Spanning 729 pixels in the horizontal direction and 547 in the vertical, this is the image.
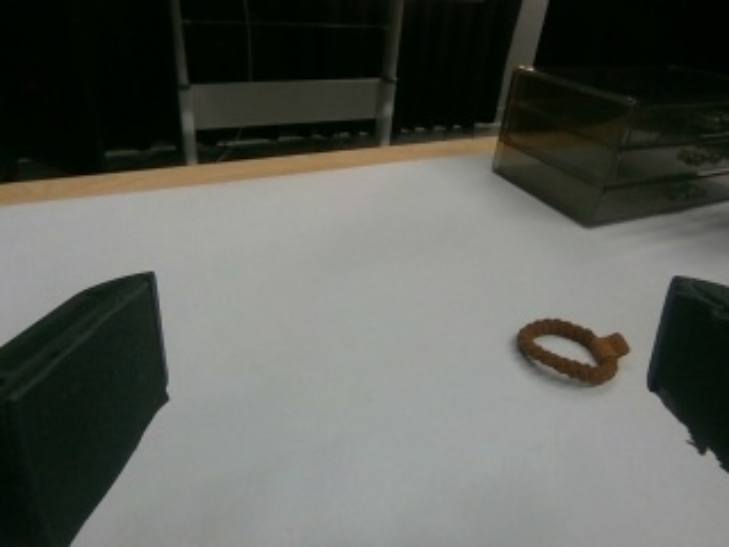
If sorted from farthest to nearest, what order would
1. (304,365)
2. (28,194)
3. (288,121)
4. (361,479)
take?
(288,121) → (28,194) → (304,365) → (361,479)

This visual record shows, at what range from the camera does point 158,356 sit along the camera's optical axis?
0.276 feet

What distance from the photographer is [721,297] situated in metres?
0.077

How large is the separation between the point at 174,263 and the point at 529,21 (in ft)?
8.789

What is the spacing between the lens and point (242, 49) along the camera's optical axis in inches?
74.30

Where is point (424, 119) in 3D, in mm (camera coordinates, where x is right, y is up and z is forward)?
(304, 775, 2499)

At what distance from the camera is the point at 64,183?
45.4 cm

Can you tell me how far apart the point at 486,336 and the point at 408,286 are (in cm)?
6.3

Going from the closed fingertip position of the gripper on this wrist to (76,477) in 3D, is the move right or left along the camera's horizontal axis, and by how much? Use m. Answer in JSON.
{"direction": "left", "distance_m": 0.046}

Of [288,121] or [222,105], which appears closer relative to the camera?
[222,105]

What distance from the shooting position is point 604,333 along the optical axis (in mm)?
298

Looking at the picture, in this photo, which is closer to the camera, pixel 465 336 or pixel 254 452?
pixel 254 452

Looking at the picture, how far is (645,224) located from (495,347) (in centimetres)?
24.6

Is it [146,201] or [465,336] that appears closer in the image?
[465,336]

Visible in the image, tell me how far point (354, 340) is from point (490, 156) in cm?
35.8

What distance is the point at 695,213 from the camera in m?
0.464

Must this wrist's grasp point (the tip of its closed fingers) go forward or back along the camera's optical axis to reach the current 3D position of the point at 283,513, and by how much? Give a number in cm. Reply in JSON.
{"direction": "forward", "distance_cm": 7.5}

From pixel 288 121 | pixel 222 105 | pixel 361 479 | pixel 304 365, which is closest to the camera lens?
pixel 361 479

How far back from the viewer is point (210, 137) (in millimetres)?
2093

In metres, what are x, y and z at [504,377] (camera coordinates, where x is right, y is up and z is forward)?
(0.073, -0.054, 0.260)

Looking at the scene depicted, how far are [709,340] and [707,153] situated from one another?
45.1 cm

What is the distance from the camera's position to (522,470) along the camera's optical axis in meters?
0.213

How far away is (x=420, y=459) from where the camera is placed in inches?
8.41

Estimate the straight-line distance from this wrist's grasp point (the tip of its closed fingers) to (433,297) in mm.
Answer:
205

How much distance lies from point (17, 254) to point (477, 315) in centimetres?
30.0

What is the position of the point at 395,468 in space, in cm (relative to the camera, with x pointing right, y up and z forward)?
(1.3, -8.2, 20.8)

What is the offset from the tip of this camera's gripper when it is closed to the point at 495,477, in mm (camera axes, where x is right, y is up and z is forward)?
(47, -79, 95)
